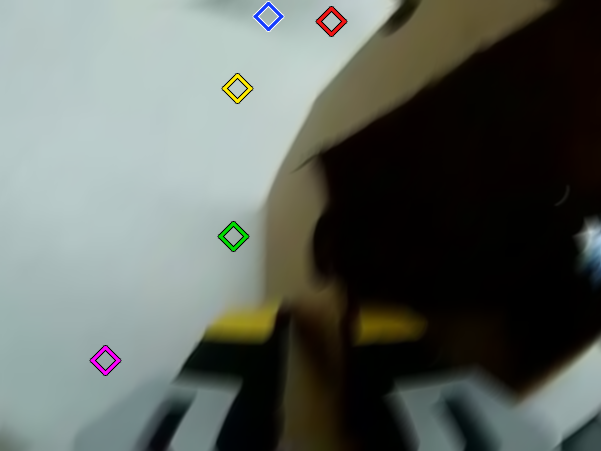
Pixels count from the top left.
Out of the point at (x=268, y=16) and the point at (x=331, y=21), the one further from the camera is the point at (x=331, y=21).
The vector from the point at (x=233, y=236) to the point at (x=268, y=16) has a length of 35.9 cm.
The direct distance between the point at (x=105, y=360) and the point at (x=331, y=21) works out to 55.7 cm.
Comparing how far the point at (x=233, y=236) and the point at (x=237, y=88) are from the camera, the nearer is the point at (x=233, y=236).
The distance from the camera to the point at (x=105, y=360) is 12.5 cm.
